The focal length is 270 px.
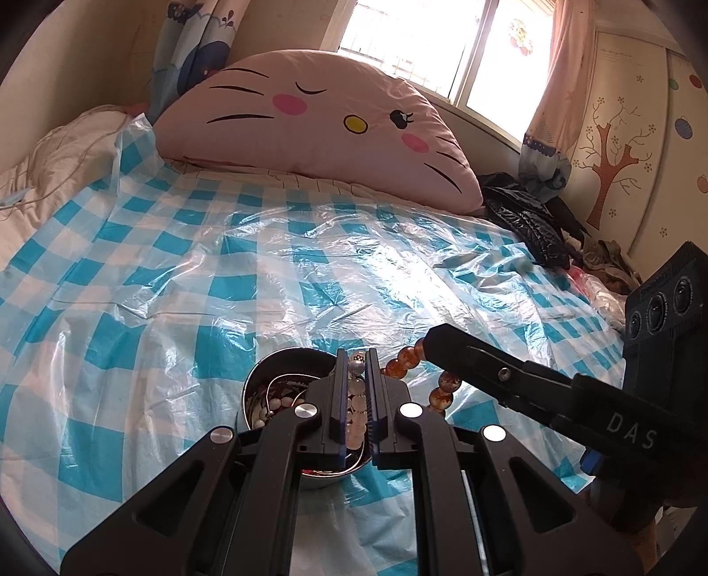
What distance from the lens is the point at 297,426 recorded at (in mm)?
72

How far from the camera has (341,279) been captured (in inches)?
15.22

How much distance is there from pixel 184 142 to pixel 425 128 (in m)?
0.723

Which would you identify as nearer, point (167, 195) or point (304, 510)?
point (304, 510)

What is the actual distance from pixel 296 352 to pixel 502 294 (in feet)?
1.476

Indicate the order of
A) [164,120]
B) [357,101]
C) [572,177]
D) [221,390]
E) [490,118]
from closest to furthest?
[221,390] → [164,120] → [357,101] → [490,118] → [572,177]

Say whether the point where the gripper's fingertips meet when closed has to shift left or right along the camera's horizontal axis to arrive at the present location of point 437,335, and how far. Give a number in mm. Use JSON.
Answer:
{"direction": "right", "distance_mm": 38}

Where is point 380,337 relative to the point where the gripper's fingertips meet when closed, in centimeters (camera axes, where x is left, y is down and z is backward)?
(-3.2, 1.9, -16.7)

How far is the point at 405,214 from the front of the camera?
0.711 metres

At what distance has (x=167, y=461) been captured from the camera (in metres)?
0.119

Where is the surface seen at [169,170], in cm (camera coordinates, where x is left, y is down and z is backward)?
(44.4, -28.9, -51.2)

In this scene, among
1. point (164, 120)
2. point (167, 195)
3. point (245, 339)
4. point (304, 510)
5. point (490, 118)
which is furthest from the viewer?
point (490, 118)

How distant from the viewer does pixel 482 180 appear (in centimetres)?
100.9

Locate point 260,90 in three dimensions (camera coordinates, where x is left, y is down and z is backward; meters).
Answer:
(0.245, -0.531, -0.561)

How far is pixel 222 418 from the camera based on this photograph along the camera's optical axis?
0.547 ft

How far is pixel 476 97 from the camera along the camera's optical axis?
1.014m

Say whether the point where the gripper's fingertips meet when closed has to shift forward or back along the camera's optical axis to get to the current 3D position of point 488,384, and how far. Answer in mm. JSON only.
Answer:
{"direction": "back", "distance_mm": 38}

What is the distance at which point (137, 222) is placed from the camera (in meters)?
0.341

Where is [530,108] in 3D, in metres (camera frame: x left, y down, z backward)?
(-1.001, -1.006, -1.026)

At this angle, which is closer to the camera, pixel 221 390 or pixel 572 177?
pixel 221 390

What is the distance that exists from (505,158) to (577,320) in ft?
3.169

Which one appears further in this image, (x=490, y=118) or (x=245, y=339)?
(x=490, y=118)

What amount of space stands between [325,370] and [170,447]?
13.1 centimetres

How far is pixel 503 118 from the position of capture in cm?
108.8

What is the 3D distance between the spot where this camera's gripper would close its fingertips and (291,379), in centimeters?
8.0

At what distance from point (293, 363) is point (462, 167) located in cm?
89.5

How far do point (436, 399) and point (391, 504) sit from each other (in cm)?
11.3
